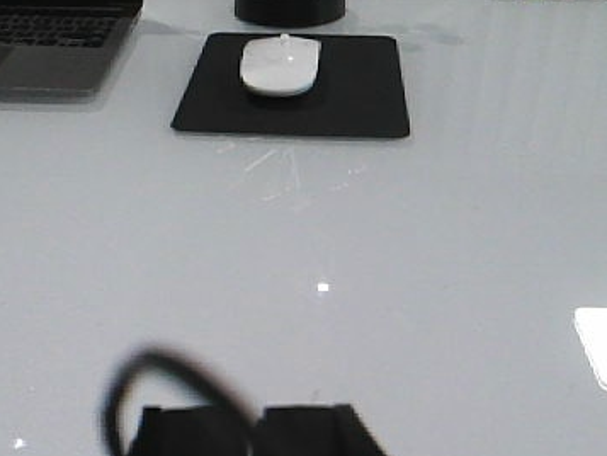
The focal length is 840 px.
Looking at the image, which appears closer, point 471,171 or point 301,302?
point 301,302

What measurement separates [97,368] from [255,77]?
0.995ft

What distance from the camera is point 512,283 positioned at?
0.427 meters

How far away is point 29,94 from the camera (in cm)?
60.6

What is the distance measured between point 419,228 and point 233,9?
16.46 inches

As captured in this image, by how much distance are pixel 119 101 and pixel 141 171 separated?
0.376ft

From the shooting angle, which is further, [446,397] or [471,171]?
[471,171]

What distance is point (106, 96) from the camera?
618 millimetres

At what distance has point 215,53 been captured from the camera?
2.285 feet

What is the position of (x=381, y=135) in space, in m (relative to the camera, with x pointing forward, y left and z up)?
(0.567, -0.052, 0.062)

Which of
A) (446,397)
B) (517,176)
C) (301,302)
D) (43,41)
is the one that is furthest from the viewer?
(43,41)

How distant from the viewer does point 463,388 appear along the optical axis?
35.8 cm

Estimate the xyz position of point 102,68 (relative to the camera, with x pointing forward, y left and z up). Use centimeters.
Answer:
(64.1, 15.5, 12.3)

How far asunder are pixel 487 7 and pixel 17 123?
1.530 feet

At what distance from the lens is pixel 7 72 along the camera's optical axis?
62.9 cm

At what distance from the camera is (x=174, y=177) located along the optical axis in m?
0.512

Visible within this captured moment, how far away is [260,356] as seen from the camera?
1.216 feet

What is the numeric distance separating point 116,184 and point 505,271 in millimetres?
230

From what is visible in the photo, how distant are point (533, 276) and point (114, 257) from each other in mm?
214

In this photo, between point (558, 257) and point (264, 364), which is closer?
point (264, 364)

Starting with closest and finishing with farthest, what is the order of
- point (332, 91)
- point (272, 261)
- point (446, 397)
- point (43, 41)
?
point (446, 397) < point (272, 261) < point (332, 91) < point (43, 41)

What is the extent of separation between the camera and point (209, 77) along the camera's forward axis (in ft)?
2.125

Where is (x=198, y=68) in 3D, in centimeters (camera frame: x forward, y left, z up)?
(66.4, 8.4, 12.7)
